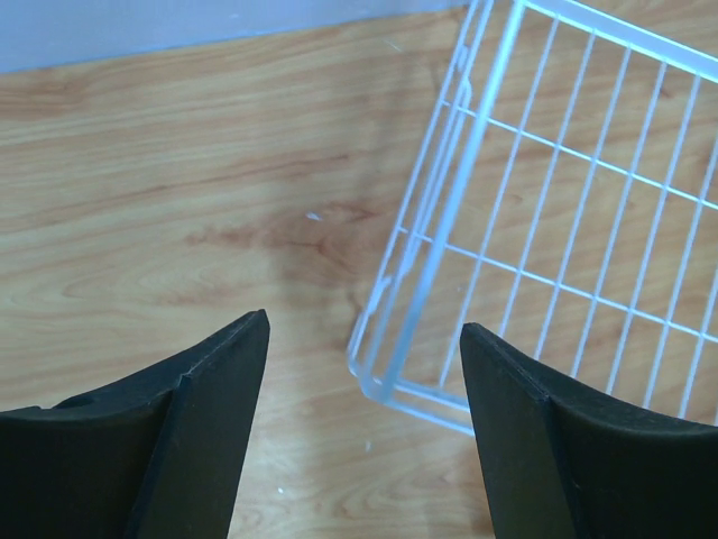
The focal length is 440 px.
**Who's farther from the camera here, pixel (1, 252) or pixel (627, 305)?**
pixel (627, 305)

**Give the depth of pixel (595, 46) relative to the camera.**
32.9 cm

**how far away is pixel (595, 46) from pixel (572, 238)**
14.9 cm

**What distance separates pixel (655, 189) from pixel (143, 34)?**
37.8 cm

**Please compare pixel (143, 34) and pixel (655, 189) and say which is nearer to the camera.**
pixel (143, 34)

